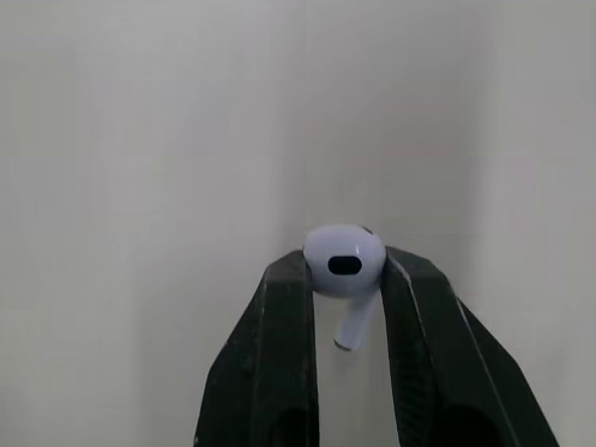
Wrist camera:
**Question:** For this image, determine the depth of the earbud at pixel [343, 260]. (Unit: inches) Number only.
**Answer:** 3.8

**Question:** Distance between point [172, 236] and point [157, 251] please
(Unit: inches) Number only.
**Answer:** 0.2

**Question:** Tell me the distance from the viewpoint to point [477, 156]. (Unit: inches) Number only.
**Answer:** 4.2

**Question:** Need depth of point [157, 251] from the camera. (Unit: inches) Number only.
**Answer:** 4.3

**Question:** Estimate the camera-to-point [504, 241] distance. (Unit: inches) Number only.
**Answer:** 4.4

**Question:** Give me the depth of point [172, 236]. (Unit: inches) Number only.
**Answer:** 4.3

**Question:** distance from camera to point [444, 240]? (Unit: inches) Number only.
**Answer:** 4.3

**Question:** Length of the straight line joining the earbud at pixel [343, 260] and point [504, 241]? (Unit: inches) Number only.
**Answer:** 1.7

